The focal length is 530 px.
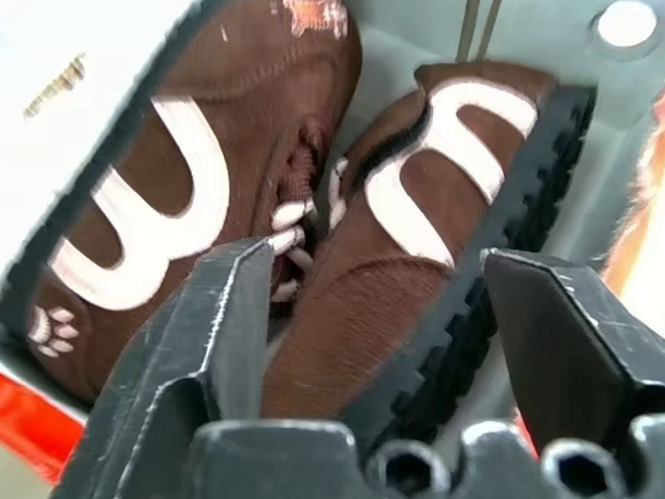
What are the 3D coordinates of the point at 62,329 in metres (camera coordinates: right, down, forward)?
(-0.093, 0.028, 0.184)

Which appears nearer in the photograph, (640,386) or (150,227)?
(640,386)

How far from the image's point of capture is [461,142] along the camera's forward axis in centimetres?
18.9

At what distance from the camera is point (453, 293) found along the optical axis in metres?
0.16

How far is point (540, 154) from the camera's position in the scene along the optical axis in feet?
0.59

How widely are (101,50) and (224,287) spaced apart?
147 millimetres

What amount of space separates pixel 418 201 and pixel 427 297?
0.04m

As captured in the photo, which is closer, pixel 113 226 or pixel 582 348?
pixel 582 348

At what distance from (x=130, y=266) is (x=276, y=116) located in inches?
3.00

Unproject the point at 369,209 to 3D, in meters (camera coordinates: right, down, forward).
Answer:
(0.013, -0.014, 0.187)

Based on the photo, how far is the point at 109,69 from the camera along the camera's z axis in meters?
0.19

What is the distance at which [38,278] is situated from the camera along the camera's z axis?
187 mm

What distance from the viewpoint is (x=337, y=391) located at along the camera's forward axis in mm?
155

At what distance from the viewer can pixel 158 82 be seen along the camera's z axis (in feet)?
0.64

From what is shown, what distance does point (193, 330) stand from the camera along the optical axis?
0.223ft

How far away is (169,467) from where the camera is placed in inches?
2.68

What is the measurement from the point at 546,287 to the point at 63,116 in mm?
172

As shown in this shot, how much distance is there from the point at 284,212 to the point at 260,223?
10 millimetres

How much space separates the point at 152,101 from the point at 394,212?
0.10m

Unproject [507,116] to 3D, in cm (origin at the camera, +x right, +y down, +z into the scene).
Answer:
(6.4, -4.9, 18.9)
